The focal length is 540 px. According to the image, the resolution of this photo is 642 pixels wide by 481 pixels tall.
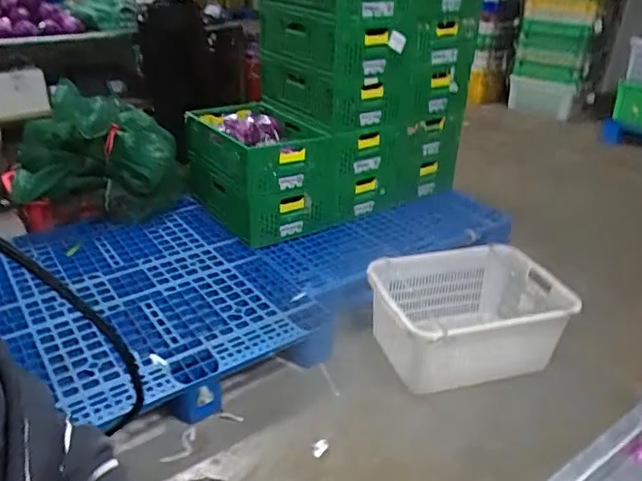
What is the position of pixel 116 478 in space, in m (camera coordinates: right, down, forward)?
(-0.114, 0.133, 0.297)

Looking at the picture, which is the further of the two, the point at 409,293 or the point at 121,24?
the point at 121,24

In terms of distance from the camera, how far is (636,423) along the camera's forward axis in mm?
587

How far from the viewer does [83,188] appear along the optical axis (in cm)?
198.6

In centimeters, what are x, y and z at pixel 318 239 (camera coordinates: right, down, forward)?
(-1.1, -0.5, 205.4)

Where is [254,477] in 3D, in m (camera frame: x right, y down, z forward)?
(-0.173, 0.617, 1.397)

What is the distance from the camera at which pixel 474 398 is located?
1.650 meters

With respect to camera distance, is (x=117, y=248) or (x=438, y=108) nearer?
(x=117, y=248)

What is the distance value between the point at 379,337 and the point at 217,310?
544mm

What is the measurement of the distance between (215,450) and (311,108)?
1218 millimetres

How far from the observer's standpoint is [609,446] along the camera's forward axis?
1.844 ft

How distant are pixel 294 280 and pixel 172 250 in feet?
1.587

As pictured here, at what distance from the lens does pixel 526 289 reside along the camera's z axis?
1.786 metres

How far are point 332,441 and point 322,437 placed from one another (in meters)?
0.035

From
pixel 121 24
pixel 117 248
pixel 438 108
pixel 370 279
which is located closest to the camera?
pixel 370 279

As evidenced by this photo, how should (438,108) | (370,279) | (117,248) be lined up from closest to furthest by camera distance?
(370,279) → (117,248) → (438,108)

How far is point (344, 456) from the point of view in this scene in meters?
1.458

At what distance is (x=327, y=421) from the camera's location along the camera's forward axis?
5.181 ft

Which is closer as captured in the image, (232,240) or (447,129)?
(232,240)

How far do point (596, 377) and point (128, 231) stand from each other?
1.678 metres

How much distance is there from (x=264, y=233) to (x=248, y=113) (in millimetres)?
506

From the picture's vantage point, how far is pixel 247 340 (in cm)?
158.8

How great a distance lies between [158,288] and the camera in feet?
5.890
